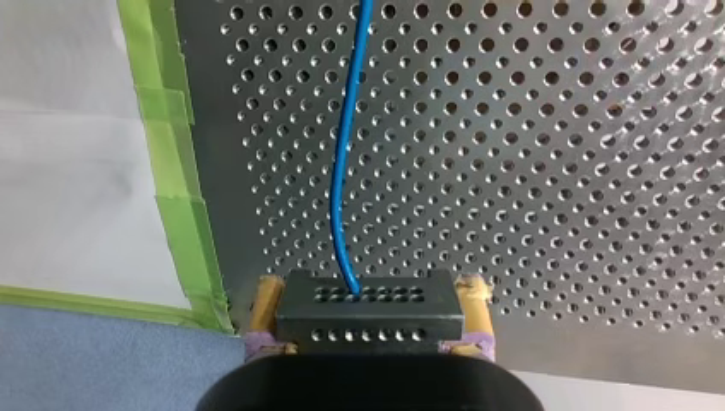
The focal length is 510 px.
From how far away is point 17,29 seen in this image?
360mm

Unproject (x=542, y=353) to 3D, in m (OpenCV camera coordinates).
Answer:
(0.151, 0.113, 0.436)

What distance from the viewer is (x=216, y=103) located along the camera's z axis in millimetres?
372

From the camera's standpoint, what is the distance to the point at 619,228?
1.189 ft

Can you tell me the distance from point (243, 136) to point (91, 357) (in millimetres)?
355

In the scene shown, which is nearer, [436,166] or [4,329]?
[436,166]

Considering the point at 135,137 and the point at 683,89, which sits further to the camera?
the point at 135,137

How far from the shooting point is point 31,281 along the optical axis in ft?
1.71

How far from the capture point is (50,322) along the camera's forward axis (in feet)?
1.83

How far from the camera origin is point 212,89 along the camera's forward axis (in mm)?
367

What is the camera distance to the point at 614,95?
0.32 m

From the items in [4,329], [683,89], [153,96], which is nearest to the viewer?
[683,89]

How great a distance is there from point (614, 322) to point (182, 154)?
36.3 centimetres

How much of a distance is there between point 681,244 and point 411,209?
18.9 cm

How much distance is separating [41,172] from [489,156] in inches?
14.54

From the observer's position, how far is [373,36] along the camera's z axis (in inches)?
12.76

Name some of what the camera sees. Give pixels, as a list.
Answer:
- blue cable (342,154)
- black connector (371,312)

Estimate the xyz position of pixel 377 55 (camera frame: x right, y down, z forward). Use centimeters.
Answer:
(0.8, -10.5, 33.0)
